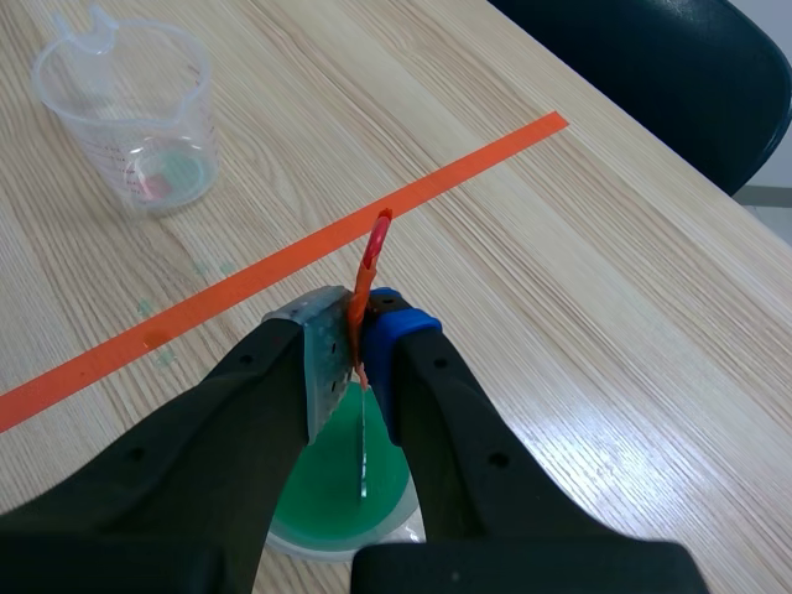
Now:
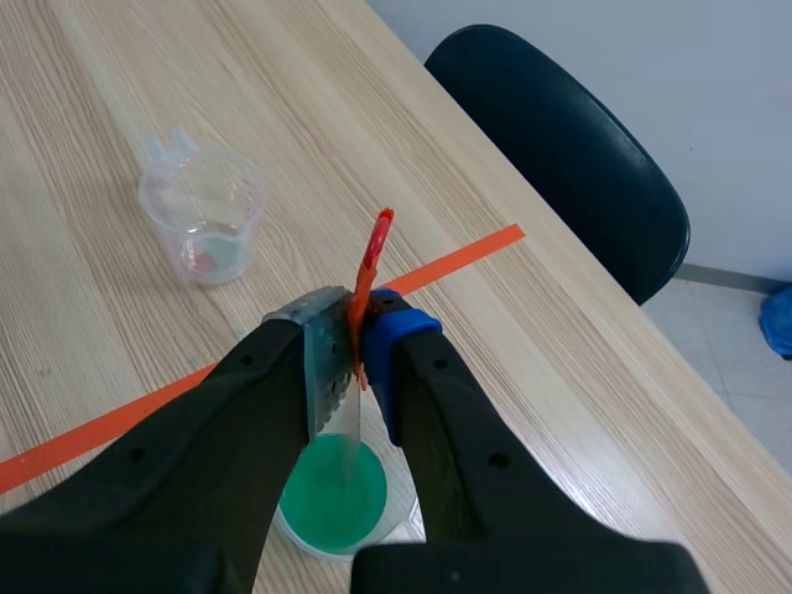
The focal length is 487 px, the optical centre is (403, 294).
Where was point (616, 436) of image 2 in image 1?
[724, 360]
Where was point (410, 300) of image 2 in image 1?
[426, 210]
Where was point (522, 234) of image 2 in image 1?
[565, 123]
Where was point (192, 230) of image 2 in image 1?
[137, 150]
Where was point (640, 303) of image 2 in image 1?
[732, 193]
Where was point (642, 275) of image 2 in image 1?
[728, 158]
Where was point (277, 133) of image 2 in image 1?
[245, 34]
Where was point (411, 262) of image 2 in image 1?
[424, 166]
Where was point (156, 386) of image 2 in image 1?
[96, 341]
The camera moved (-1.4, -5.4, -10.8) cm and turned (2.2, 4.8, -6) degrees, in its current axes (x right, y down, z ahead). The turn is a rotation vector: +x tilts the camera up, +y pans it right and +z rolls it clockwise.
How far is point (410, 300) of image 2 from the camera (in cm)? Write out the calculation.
Match in image 1: (426, 210)
Lens distortion: small
With the camera's turn undone = (426, 210) rotated by (-2.2, -4.8, 6) degrees = (393, 230)
Disparity in y = 230 - 300 = -70 px
Pixels from centre = 230 - 294 = -64 px
Depth = (focal length * move down - pixels from centre * move ahead) / disparity = (487 * (-5.4) - (-64) * (-10.8)) / (-70) = (-2629.8 - 691.2) / (-70) = -3321 / (-70) = 47.4 cm
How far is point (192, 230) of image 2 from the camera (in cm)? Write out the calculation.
Match in image 1: (137, 150)
Lens distortion: small
With the camera's turn undone = (137, 150) rotated by (-2.2, -4.8, 6) degrees = (102, 133)
Disparity in y = 133 - 230 = -97 px
Pixels from centre = 133 - 294 = -161 px
Depth = (focal length * move down - pixels from centre * move ahead) / disparity = (487 * (-5.4) - (-161) * (-10.8)) / (-97) = (-2629.8 - 1738.8) / (-97) = -4368.6 / (-97) = 45.0 cm
